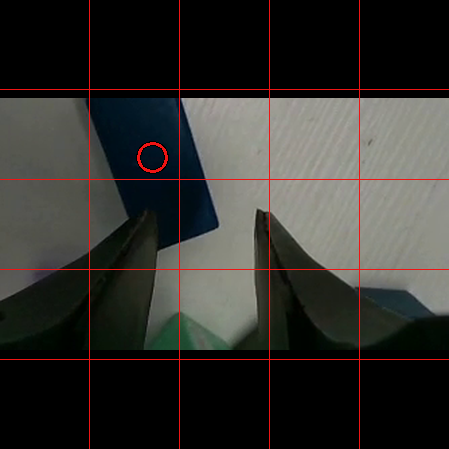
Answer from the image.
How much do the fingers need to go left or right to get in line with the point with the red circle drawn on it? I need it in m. left by 0.019
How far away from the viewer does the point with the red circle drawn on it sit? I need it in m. 0.177
